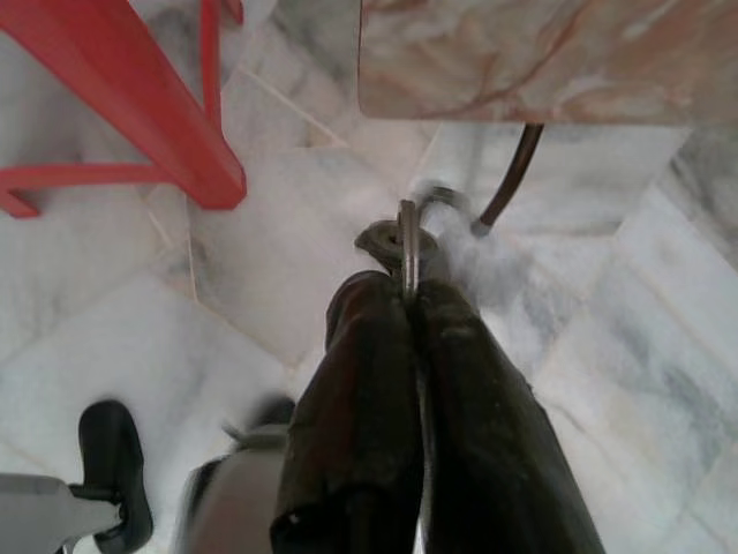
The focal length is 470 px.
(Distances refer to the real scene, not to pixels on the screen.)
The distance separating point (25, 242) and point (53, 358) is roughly 6.5in.
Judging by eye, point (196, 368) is 25.0in from the camera.
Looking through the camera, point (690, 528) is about 26.2in away.
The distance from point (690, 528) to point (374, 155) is 28.3in.
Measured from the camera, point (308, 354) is 25.6in away.
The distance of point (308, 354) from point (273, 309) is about 3.2in.
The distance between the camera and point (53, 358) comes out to 24.6in.
